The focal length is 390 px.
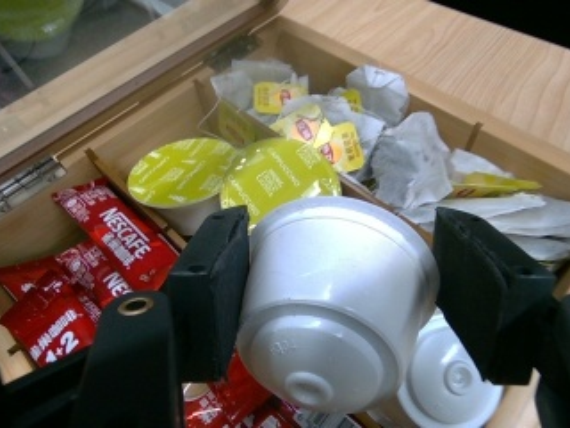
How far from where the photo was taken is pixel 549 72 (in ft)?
1.02

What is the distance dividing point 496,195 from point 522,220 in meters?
0.02

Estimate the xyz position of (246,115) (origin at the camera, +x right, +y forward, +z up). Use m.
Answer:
(-0.020, 0.203, 0.051)

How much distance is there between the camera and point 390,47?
34.5 centimetres

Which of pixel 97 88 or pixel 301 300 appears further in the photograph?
pixel 97 88

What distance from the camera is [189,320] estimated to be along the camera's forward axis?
6.9 cm

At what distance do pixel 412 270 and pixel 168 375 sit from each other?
0.169 feet

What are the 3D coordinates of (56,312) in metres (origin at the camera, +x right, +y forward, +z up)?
(-0.085, 0.147, -0.037)

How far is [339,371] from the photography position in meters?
0.07

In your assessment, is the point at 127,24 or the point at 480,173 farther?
the point at 127,24

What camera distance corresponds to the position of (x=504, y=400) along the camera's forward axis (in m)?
0.12

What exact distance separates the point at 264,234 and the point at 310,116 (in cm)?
14.2

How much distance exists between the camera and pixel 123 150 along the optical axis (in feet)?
0.69

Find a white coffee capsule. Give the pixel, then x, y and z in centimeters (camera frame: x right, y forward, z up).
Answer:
[335,298], at (0.9, 6.9, -1.5)

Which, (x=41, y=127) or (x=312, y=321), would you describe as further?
(x=41, y=127)

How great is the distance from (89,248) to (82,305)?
38 mm

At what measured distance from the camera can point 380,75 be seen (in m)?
0.21

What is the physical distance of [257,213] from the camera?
6.58 inches
